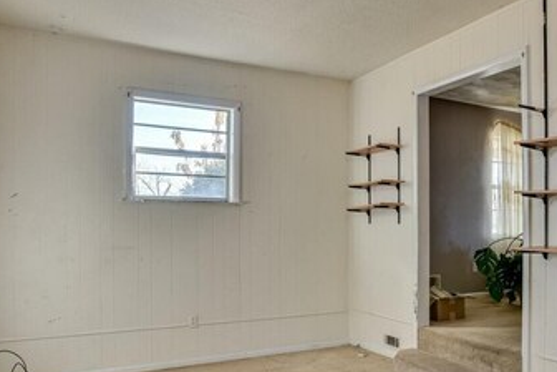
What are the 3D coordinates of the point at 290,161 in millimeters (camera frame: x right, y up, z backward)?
(147, 227, -5310)

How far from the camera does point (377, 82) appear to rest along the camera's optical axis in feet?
17.0

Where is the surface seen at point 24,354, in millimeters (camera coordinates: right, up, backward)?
(-1942, -1321, -4292)

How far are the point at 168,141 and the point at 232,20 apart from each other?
1.30 meters

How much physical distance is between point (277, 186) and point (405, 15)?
2056 millimetres

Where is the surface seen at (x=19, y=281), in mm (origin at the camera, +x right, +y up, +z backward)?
(-1969, -756, -4338)

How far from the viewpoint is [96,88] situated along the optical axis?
4.70 metres

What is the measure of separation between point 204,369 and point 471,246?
3491 millimetres

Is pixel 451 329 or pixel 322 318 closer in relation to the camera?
pixel 451 329

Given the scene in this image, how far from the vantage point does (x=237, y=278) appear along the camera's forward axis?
197 inches

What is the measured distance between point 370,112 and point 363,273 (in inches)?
63.4

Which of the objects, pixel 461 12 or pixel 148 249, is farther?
pixel 148 249

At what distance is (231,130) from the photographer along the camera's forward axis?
16.9ft

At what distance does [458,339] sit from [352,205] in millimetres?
1947

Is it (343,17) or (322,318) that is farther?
(322,318)

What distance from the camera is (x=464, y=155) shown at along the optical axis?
6242mm

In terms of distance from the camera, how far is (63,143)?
4576mm

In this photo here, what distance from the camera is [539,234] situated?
324cm

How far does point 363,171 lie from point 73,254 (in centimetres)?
274

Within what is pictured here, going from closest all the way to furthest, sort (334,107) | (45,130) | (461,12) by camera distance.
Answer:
1. (461,12)
2. (45,130)
3. (334,107)

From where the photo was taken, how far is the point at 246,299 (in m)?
5.00

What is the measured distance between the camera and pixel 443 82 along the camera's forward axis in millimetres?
4247

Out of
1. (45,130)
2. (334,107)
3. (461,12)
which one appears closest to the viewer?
(461,12)
